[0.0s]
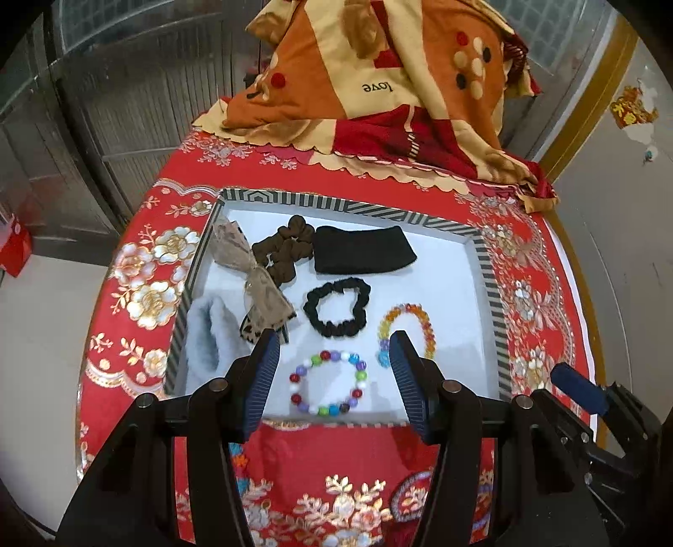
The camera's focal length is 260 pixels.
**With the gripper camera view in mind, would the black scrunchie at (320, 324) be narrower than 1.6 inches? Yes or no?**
No.

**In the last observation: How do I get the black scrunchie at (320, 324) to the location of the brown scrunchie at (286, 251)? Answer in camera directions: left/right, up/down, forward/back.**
Left: 1.3 inches, up: 2.7 inches, forward: 0.6 inches.

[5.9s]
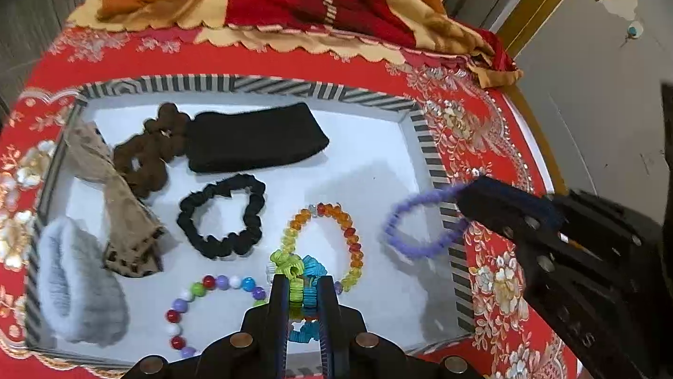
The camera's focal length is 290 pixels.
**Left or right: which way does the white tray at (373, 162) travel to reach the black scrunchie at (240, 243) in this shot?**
Left.

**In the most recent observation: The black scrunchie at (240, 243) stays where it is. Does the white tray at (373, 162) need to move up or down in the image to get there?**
Down.

